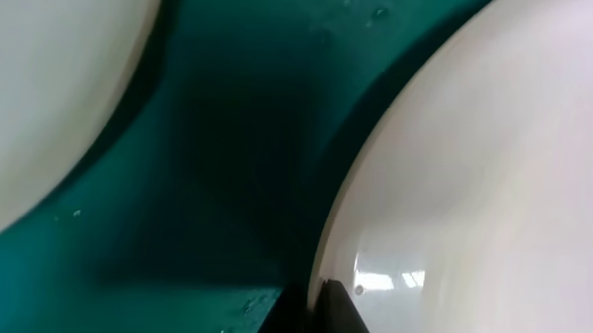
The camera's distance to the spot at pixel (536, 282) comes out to 10 cm.
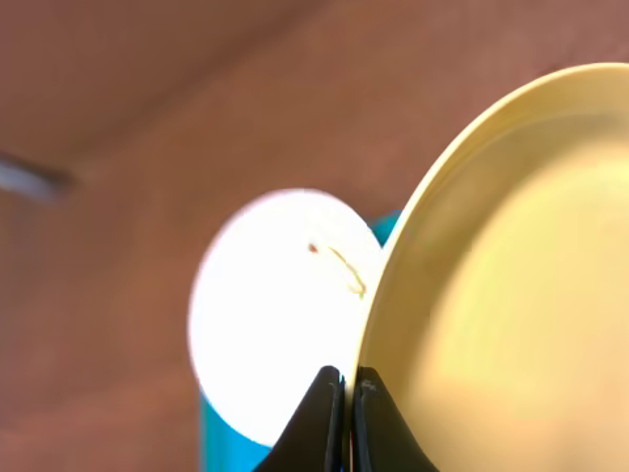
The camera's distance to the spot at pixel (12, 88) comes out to 61 cm.
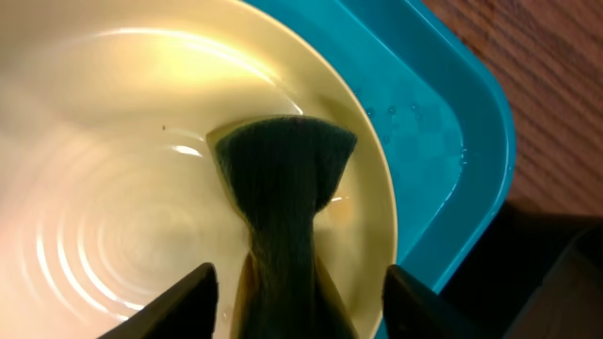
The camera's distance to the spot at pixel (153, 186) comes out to 12 cm.
